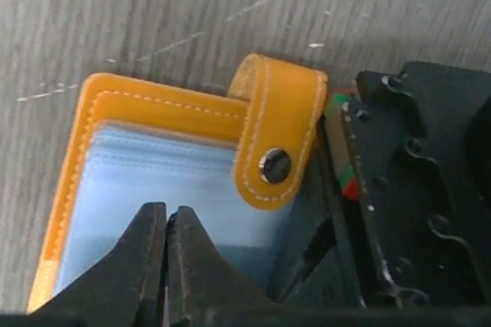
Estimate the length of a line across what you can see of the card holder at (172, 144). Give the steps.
Actual size ≈ 6.3 cm
Edge pixels: (63, 162), (284, 217)
Size in pixels = √((284 − 63)² + (217 − 162)²) = 228 px
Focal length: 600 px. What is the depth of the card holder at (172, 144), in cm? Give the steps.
Depth = focal length × actual size / size in pixels = 600 × 6.3 / 228 = 16.6 cm
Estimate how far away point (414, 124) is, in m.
0.136
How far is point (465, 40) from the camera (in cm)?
18.0
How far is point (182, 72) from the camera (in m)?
0.164
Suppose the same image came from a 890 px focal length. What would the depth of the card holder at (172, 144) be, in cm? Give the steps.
Depth = focal length × actual size / size in pixels = 890 × 6.3 / 228 = 24.6 cm
